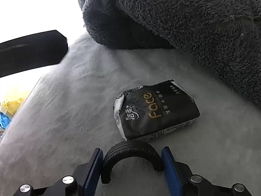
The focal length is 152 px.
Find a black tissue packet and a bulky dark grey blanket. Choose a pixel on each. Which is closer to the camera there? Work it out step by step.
Black tissue packet: pixel (157, 112), depth ≈ 13.3 cm
Bulky dark grey blanket: pixel (231, 19), depth ≈ 10.4 cm
Comparison: 10.4 < 13.3
Closer to the camera: bulky dark grey blanket
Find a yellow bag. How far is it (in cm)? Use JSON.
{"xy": [14, 98], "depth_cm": 83.6}
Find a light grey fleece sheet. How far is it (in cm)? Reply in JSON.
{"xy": [58, 117], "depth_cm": 16.7}
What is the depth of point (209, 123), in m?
0.135
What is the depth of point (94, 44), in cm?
29.1
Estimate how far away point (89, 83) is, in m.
0.200
